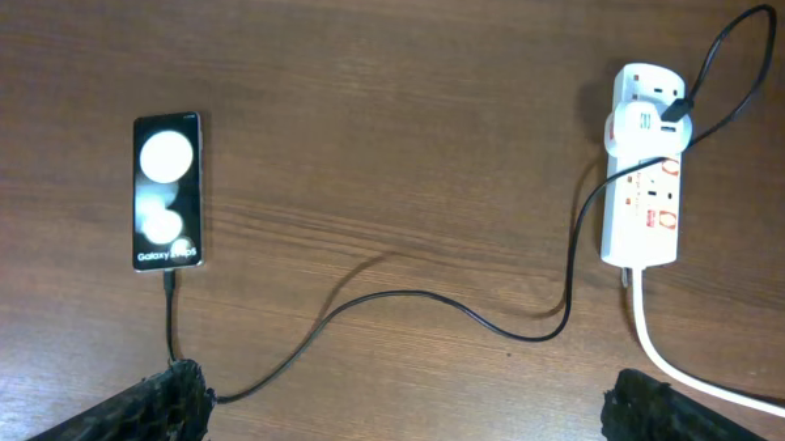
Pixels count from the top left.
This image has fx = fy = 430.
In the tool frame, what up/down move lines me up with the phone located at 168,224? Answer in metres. down: 0.103
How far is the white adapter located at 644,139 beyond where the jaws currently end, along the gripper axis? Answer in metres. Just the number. 0.316
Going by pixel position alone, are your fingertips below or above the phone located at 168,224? below
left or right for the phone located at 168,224 left
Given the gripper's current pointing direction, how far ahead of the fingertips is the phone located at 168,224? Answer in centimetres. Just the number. 32.3
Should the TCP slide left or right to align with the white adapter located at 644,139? right
